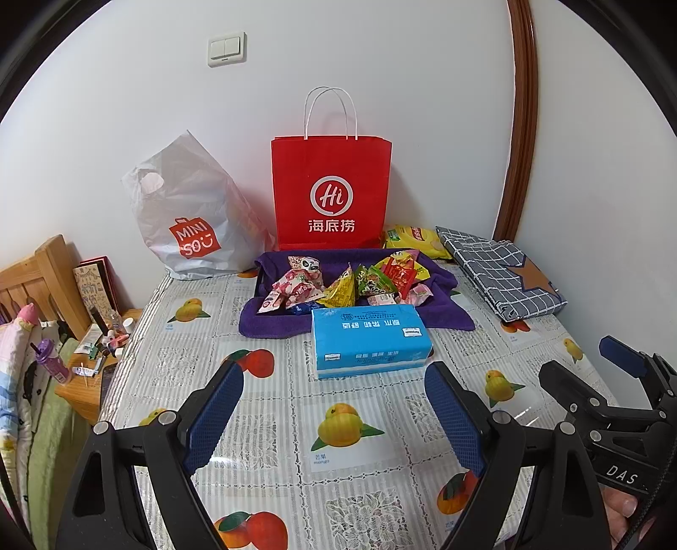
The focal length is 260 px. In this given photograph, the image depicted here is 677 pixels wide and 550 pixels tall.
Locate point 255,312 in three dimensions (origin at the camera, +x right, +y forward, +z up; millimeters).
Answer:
(-123, 393, -29)

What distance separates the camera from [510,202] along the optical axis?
0.628m

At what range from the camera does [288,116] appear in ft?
1.565

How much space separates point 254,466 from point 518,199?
89.2 centimetres

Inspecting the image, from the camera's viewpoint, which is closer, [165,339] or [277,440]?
[277,440]

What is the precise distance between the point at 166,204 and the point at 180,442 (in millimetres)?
442

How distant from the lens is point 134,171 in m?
0.314

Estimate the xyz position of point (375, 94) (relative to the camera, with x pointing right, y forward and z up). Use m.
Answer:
(0.097, 0.466, 0.463)

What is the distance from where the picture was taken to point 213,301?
1.507ft

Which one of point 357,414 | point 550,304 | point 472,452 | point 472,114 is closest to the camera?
point 472,452

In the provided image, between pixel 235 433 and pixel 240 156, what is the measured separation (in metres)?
0.554

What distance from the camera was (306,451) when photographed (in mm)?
253

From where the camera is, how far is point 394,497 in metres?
0.209

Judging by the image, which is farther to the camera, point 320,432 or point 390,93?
point 390,93

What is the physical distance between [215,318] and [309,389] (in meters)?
0.217

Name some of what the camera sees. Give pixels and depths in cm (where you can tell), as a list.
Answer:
- blue tissue pack [368,341]: 32.0 cm
- red paper bag [332,195]: 48.5 cm
- fruit-print tablecloth [339,466]: 24.0 cm
- yellow snack bag [417,239]: 60.2 cm
- cluttered wooden side table [85,372]
- purple cloth [271,324]: 37.9 cm

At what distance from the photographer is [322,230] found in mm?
529

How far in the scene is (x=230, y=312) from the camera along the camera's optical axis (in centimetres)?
43.6
